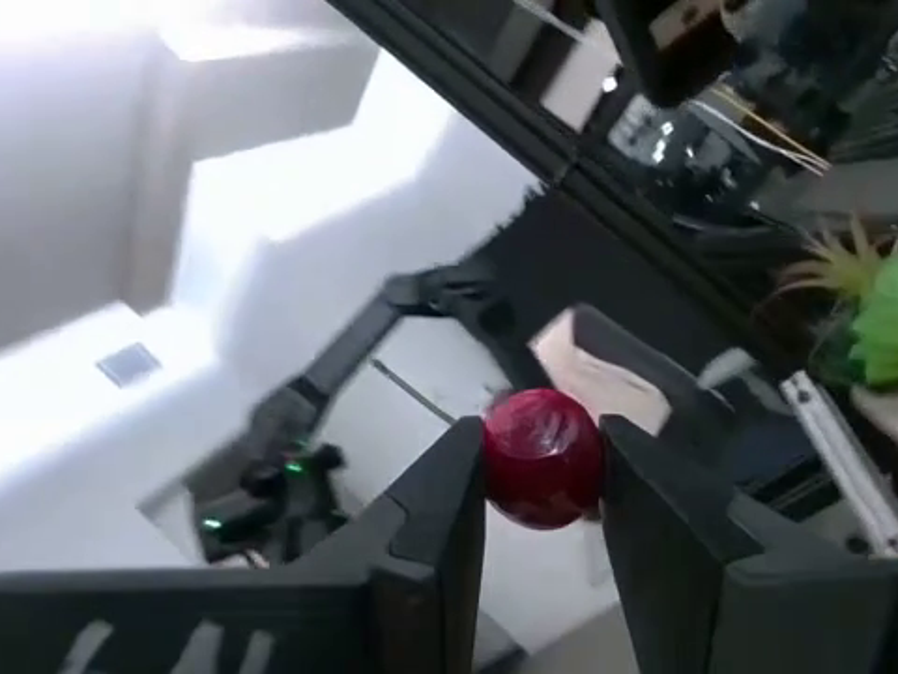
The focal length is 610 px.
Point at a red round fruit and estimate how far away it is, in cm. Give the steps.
Position in the image: (543, 446)
Edges: (543, 390), (543, 528)
Size in pixels = 528 - 390 = 138 px
Real size ~ 2.3 cm
Distance = focal length * real size / size in pixels = 610 * 2.3 / 138 = 10.2 cm
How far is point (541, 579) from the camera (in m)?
3.149
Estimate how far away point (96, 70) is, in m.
2.335
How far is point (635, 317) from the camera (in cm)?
184.1
